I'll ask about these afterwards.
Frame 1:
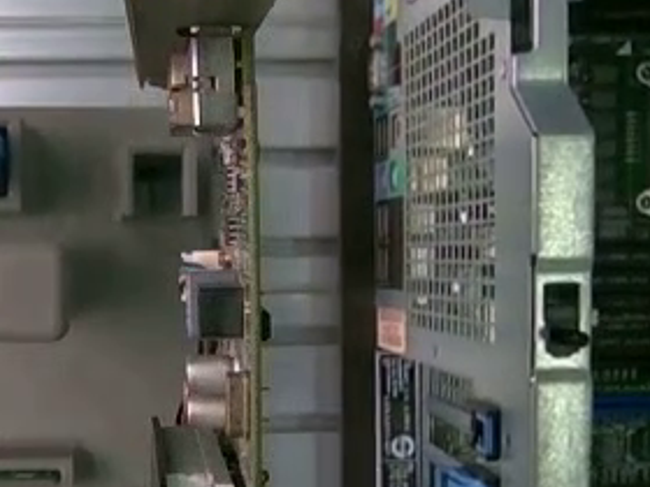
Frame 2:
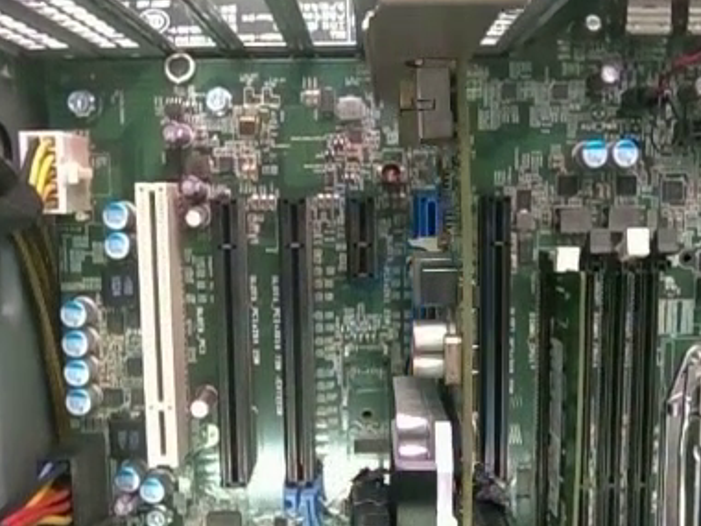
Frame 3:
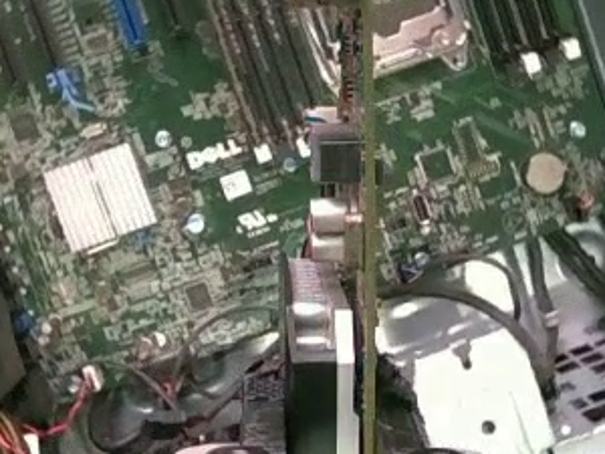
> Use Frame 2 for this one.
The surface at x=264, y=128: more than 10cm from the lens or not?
yes
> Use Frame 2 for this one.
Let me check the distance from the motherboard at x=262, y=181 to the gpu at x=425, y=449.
11.8cm
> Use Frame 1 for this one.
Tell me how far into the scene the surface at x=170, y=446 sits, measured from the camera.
14.4cm
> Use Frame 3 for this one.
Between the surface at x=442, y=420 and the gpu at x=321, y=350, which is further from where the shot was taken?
the surface at x=442, y=420
